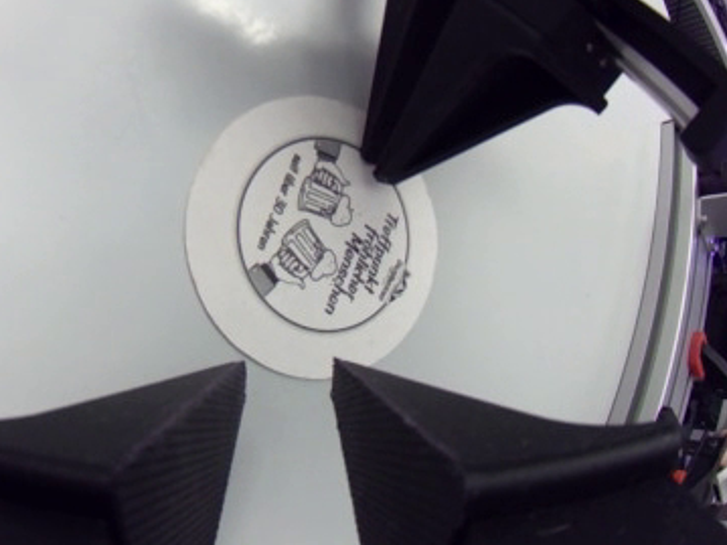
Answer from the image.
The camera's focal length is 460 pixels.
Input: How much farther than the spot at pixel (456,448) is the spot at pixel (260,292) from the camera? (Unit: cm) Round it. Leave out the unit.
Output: 10
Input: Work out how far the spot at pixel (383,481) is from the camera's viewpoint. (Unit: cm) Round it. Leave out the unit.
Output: 7
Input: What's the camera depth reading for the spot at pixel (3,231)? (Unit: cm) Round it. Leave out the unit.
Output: 10
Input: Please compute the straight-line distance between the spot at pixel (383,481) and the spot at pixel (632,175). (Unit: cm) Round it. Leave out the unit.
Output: 34
